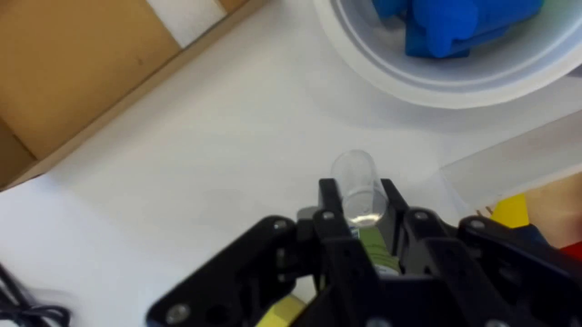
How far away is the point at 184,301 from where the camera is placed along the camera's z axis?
0.278 feet

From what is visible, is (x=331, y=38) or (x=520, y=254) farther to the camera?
(x=331, y=38)

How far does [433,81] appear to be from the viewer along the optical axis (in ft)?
0.584

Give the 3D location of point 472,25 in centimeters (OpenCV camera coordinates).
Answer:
(8.8, -6.9, 16.4)

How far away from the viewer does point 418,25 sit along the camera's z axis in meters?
0.192

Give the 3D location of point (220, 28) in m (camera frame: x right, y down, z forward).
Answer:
(-0.046, -0.086, 0.209)

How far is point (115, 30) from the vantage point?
23.9 centimetres

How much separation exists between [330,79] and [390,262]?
0.432 feet

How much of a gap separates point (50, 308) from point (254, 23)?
357 millimetres

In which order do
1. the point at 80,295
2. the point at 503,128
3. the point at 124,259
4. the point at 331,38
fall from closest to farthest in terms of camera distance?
the point at 331,38 < the point at 503,128 < the point at 124,259 < the point at 80,295

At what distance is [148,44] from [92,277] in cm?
24.2

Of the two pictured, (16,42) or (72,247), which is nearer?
(16,42)

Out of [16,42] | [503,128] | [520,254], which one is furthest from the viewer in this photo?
[16,42]

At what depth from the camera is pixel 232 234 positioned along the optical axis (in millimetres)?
292

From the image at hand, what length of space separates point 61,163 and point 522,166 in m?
0.351

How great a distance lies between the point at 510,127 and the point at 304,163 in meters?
0.146

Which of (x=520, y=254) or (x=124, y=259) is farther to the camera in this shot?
(x=124, y=259)

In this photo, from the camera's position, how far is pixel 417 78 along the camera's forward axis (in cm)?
17.8

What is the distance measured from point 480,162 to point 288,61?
0.148 m

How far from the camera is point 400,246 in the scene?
5.19 inches

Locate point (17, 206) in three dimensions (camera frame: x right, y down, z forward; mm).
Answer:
(-262, 40, 317)

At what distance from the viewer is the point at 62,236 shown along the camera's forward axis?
1.056 feet

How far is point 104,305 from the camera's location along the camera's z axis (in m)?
0.346
